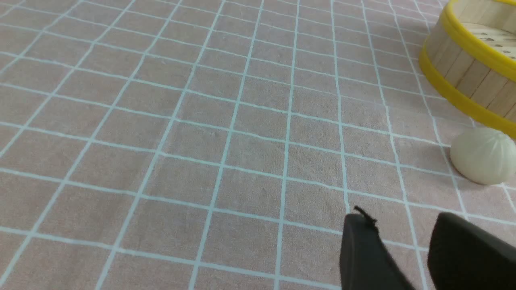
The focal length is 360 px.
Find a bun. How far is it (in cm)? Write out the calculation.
Position in the image: (483, 156)
Endpoints: (482, 127), (482, 183)
Apparent size = 183 - 127 = 56 px
True size: about 4.8 cm
Depth = focal length * true size / apparent size = 360 * 4.8 / 56 = 30.9 cm
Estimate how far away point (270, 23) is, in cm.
44.3
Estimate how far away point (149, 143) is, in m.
0.268
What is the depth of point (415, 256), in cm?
24.7
